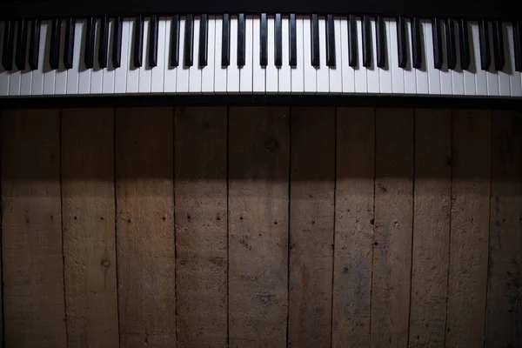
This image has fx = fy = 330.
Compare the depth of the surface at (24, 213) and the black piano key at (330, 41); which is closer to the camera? the black piano key at (330, 41)
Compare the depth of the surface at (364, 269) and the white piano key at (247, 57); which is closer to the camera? the white piano key at (247, 57)
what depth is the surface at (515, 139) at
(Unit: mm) 711 mm
